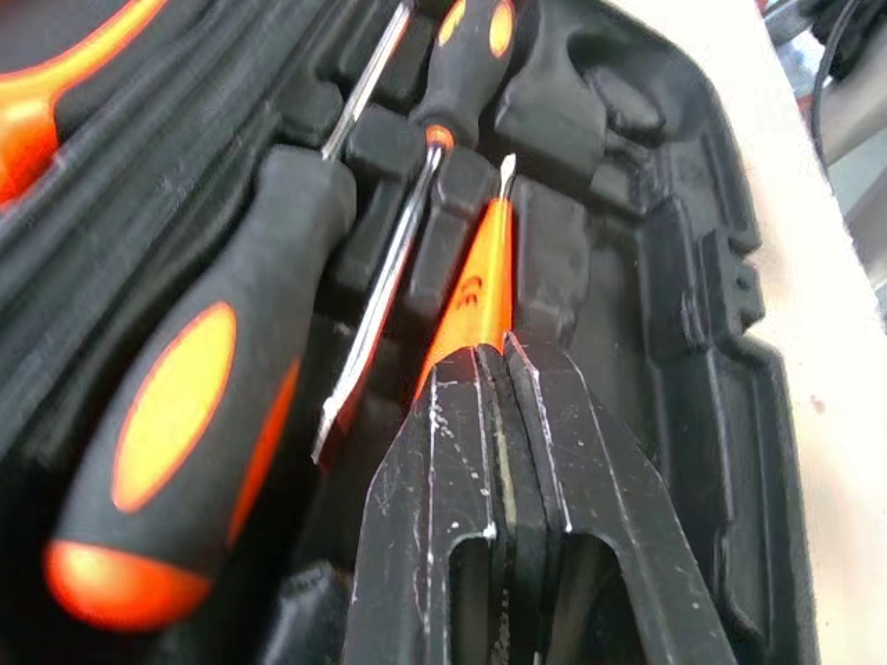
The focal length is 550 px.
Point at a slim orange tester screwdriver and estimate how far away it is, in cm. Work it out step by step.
Pixel: (474, 283)
Edge pixels: (461, 274), (515, 295)
Apparent span = sqrt((515 - 461)^2 + (295 - 274)^2) = 58 px
True span ≈ 1.3 cm
Distance from the camera = focal length * true span / apparent span = 550 * 1.3 / 58 = 12.3 cm
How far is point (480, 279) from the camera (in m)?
0.117
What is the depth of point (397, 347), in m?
0.120
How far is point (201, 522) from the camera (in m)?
0.073
